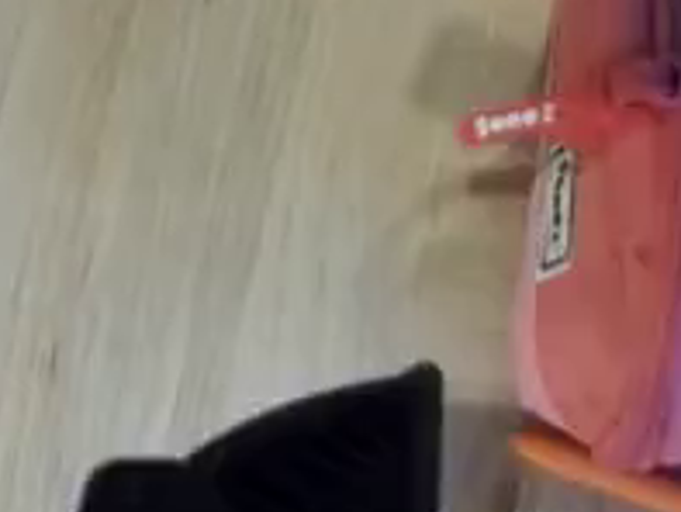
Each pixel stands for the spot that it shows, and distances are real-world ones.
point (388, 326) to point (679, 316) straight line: 4 in.
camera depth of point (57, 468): 15 in.
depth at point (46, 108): 16 in.
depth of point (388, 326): 15 in.
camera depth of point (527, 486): 14 in.
